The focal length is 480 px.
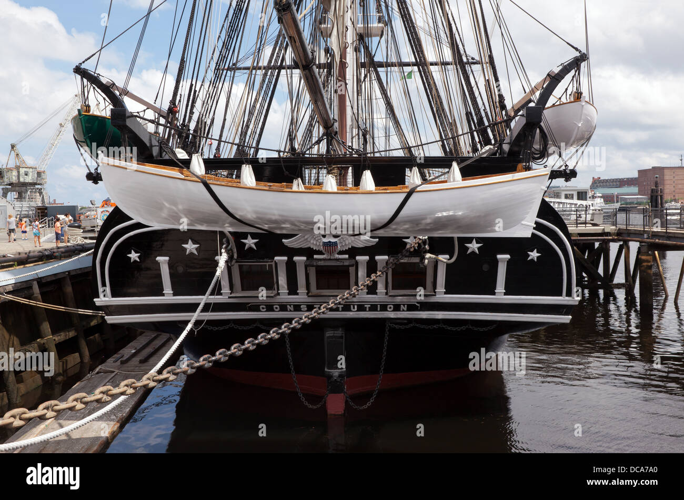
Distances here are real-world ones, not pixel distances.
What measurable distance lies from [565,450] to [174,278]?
31.0 feet

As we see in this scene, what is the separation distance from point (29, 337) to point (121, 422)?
22.5 ft

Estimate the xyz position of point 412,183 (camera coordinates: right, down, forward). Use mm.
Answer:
(1220, -1138, 8352)

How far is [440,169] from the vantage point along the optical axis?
12.0m

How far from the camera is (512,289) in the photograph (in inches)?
409

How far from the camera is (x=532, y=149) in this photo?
1052cm

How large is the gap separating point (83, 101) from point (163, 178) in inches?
211

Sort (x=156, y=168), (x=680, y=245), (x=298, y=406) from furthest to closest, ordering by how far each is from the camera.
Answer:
(x=680, y=245) > (x=298, y=406) > (x=156, y=168)

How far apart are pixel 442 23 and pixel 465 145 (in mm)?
4598

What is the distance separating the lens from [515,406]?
13.0m

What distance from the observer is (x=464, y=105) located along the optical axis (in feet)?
52.0

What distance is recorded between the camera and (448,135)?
1767cm

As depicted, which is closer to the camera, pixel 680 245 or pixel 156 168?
pixel 156 168

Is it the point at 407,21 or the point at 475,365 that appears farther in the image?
the point at 407,21

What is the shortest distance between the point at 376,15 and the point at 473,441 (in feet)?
69.2

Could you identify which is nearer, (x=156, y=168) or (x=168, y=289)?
(x=156, y=168)

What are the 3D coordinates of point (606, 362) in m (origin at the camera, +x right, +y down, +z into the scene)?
(9.36, 4.00, 17.16)

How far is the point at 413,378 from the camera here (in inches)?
482

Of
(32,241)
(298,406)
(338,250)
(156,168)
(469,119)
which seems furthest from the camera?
(32,241)

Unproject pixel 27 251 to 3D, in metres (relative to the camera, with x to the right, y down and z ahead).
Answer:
(-12.11, 0.05, 18.66)

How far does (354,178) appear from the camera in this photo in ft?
36.5

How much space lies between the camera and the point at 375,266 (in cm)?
1038

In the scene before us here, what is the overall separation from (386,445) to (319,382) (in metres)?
2.12
